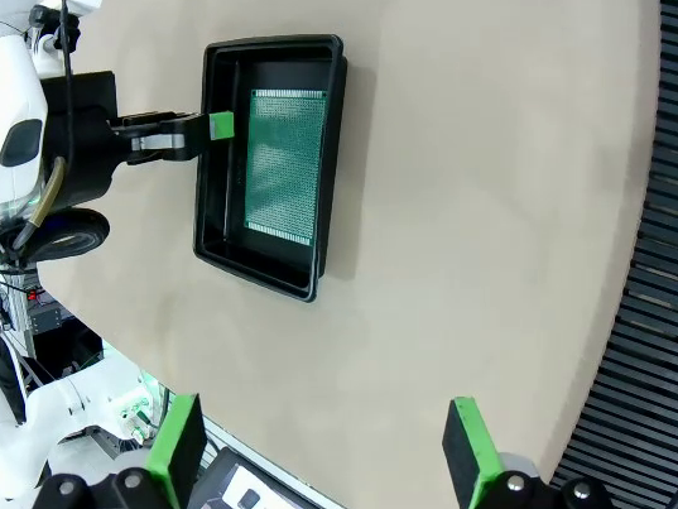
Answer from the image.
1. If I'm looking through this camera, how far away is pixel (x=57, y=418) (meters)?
0.701 m
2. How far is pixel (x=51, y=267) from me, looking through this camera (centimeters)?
73.5 cm
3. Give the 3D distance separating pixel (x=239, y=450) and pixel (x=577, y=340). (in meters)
0.632 m
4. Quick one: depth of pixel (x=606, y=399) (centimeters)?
22.3 cm
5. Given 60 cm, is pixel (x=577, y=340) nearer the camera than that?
yes
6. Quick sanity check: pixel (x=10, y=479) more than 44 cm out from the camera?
yes
